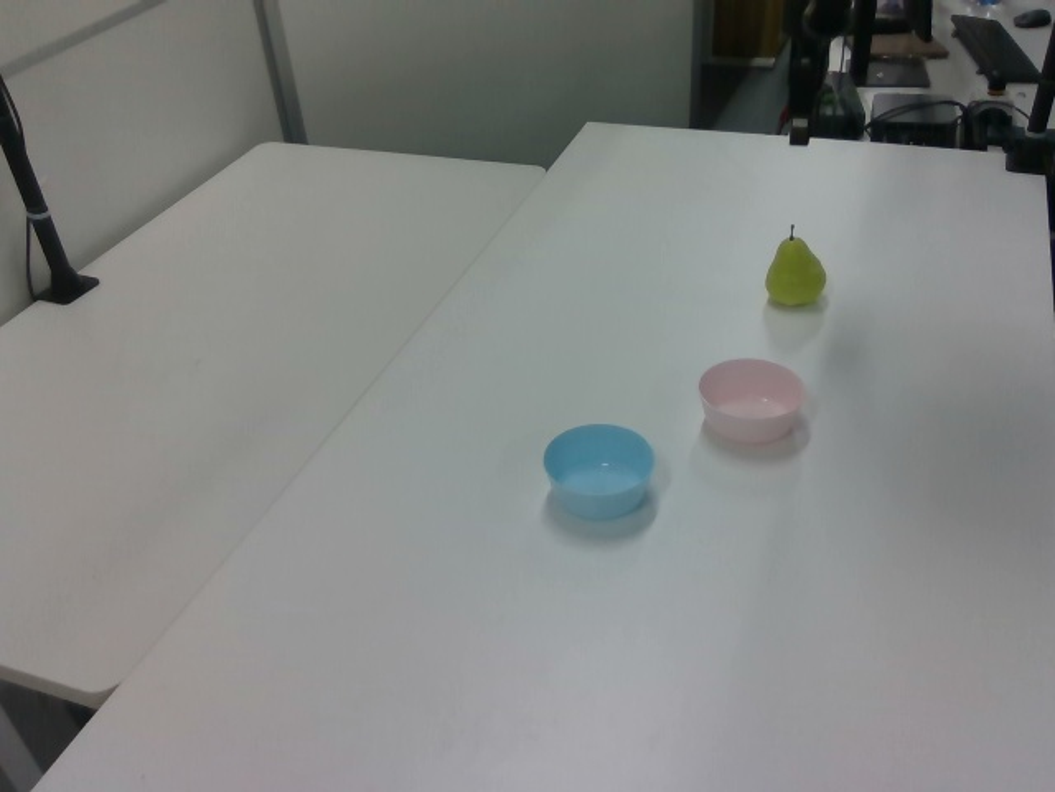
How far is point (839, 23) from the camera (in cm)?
108.3
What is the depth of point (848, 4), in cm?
108.1
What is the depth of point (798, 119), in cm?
112.7
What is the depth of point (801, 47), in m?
1.097
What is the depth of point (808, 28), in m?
1.082
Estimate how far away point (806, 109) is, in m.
1.099
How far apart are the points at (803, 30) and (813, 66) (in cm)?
4.5
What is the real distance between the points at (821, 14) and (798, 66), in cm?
5.8
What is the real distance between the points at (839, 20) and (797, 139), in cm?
13.1
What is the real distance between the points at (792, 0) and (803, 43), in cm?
4.7
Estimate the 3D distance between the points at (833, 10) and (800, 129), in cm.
12.8
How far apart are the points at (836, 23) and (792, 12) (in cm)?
4.9
